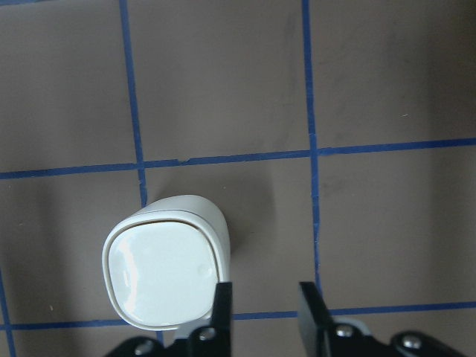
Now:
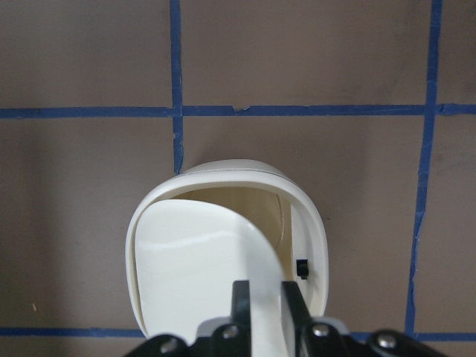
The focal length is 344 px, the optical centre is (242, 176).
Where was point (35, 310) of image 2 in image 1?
[52, 310]
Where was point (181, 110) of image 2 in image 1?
[142, 164]
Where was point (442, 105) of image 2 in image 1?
[322, 149]
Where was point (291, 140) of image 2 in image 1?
[220, 180]
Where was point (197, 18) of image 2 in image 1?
[148, 103]
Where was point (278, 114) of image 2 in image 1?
[209, 162]
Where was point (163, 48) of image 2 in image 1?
[127, 124]
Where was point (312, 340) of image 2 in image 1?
on the gripper
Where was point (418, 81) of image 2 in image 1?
[303, 134]
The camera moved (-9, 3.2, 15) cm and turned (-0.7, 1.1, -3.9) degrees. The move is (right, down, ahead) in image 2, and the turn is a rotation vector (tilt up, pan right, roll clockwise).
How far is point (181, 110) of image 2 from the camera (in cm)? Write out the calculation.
Match in image 1: (142, 164)
Lens distortion: small
Corrected for the turn = (142, 164) rotated by (0.7, -1.1, 3.9) degrees = (136, 153)
Disparity in x = 136 − 181 = -45 px
Pixels from centre = 136 − 242 = -106 px
Depth = (focal length × move right − pixels from centre × move ahead) ÷ disparity = (344 × (-9) − (-106) × 15) ÷ (-45) = (-3096 − (-1590)) ÷ (-45) = -1506 ÷ (-45) = 33.5 cm
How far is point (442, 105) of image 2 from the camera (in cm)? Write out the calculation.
Match in image 1: (322, 149)
Lens distortion: small
Corrected for the turn = (322, 149) rotated by (0.7, -1.1, 3.9) degrees = (317, 150)
Disparity in x = 317 − 442 = -125 px
Pixels from centre = 317 − 242 = 75 px
Depth = (focal length × move right − pixels from centre × move ahead) ÷ disparity = (344 × (-9) − 75 × 15) ÷ (-125) = (-3096 − 1125) ÷ (-125) = -4221 ÷ (-125) = 33.8 cm
